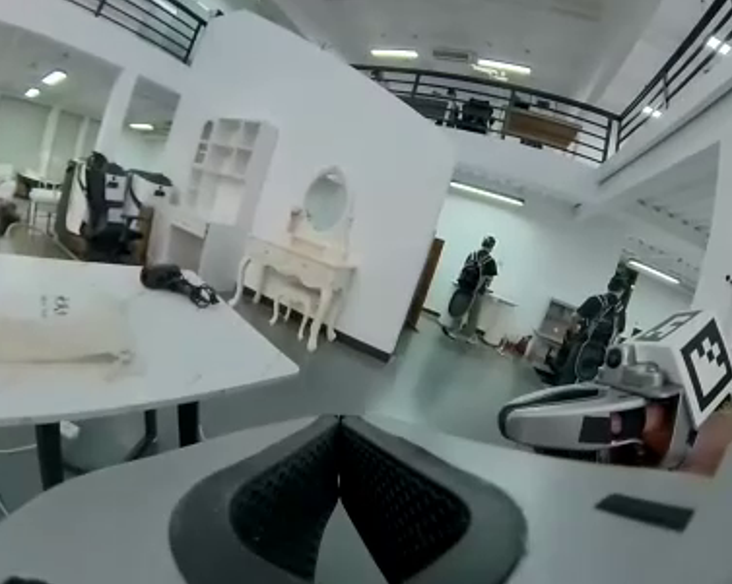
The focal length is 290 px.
Operator: i need the depth for point 340,132
Report lengths in metres.
Robot: 2.71 metres.
Operator: Find the depth of point 177,336. Report lengths in metres.
Robot: 0.60 metres.
Operator: quick q: point 465,350 farther from cam than point 257,216? True or false?
Robot: True.
Operator: From this vantage point, how far off is point 449,418, in metres?
Robot: 2.18 metres.
Operator: Which one is closer up, point 367,163 or point 426,301?
Robot: Point 367,163.
Operator: Estimate the real-world distance between point 340,132 and point 367,163. Report lengths in metres.
Robot: 0.47 metres.
